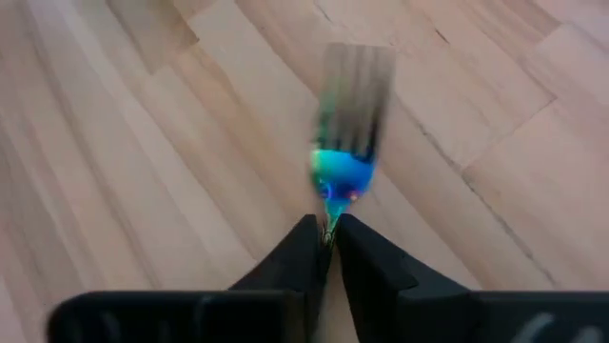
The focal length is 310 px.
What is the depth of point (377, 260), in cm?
7.1
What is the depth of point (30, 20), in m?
0.120
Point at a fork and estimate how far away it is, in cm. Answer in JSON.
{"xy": [360, 65], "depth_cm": 10.4}
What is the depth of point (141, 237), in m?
0.101
